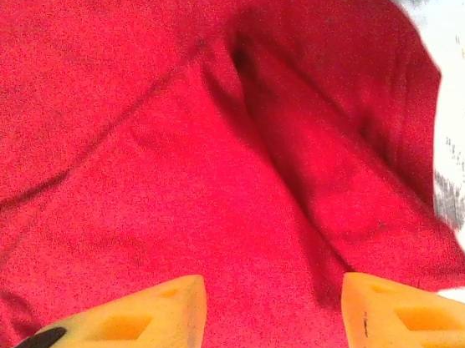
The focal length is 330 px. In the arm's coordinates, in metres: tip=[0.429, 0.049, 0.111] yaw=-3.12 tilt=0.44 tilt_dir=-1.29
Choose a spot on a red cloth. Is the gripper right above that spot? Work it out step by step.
Red cloth: pixel (214, 121)
Where the gripper would land: (290, 229)
Offset right in the picture: about -0.043 m
Offset up in the picture: about 0.061 m
Picture right, in the arm's axes = (cos(yaw), sin(yaw)) = (cos(-3.12), sin(-3.12)) = (-1.000, -0.022)
Picture up, in the arm's axes = (-sin(yaw), cos(yaw)) = (0.022, -1.000)
Move = offset right * picture right + offset up * picture up = -0.043 * (-1.000, -0.022) + 0.061 * (0.022, -1.000) = (0.044, -0.060) m
Goal = tip + move = (0.429, 0.049) + (0.044, -0.060) = (0.473, -0.011) m
Distance to move = sqrt(0.044^2 + (-0.060)^2) = 0.074 m
Lined up (within 0.02 m)? 0.074 >= 0.02, so no
